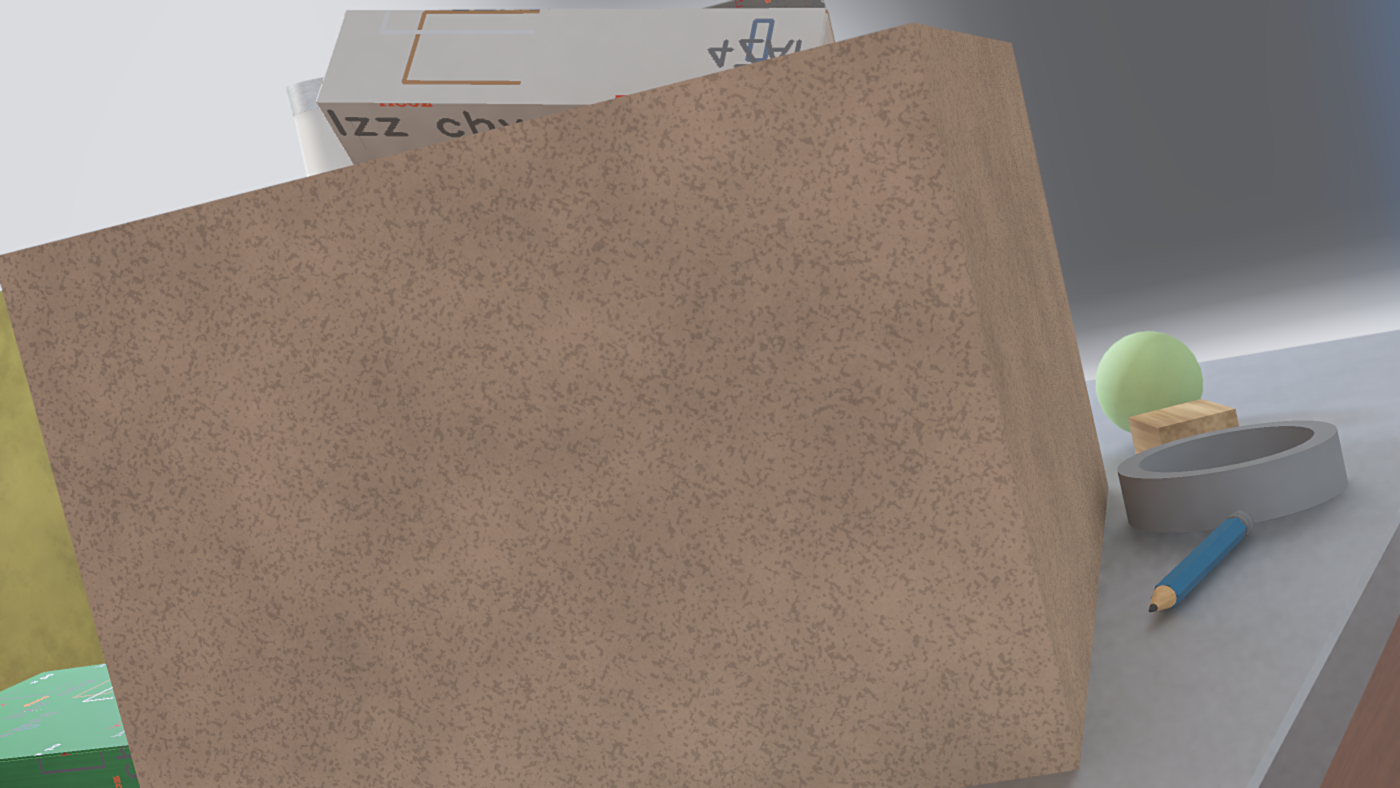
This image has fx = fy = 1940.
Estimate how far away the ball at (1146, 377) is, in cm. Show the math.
True size ≈ 4.3 cm
Edges: (1126, 336), (1161, 408)
Size in the image = sqrt((1161 - 1126)^2 + (408 - 336)^2) = 80 px
Depth = focal length * true size / size in the image = 1940 * 4.3 / 80 = 104.3 cm
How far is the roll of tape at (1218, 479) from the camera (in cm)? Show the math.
True size ≈ 9.3 cm
Edges: (1123, 499), (1342, 455)
Size in the image = sqrt((1342 - 1123)^2 + (499 - 455)^2) = 223 px
Depth = focal length * true size / size in the image = 1940 * 9.3 / 223 = 80.9 cm
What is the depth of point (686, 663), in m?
0.587
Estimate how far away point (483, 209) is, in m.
0.579
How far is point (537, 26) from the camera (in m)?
0.653
